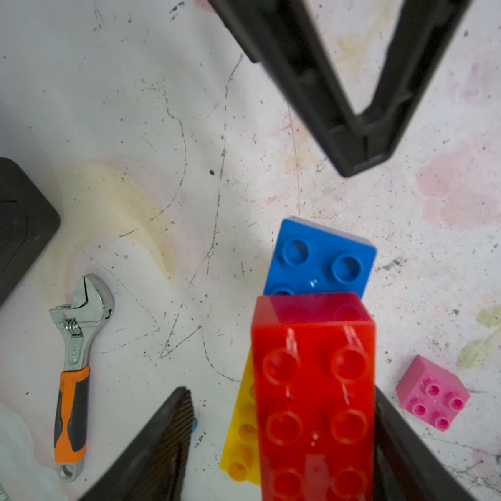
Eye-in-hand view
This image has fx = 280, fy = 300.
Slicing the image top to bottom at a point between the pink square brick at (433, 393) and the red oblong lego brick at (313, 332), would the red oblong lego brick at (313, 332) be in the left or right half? left
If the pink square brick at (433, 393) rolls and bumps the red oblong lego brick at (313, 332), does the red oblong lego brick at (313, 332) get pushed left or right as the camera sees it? left
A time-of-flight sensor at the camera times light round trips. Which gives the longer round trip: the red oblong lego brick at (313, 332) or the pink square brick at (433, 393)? the pink square brick
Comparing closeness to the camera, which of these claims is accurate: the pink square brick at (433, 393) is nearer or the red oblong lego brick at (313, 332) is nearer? the red oblong lego brick is nearer
